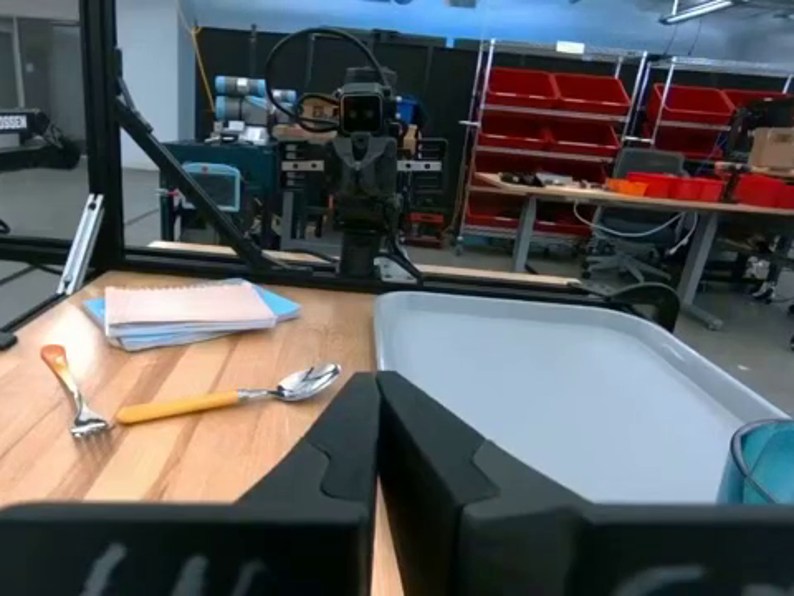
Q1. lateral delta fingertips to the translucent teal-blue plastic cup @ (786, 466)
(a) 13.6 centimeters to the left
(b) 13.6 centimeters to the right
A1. b

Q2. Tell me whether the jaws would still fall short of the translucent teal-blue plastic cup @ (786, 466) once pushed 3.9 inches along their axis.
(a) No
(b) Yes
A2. a

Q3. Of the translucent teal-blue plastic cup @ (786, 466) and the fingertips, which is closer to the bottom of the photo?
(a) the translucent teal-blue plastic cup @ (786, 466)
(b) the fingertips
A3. a

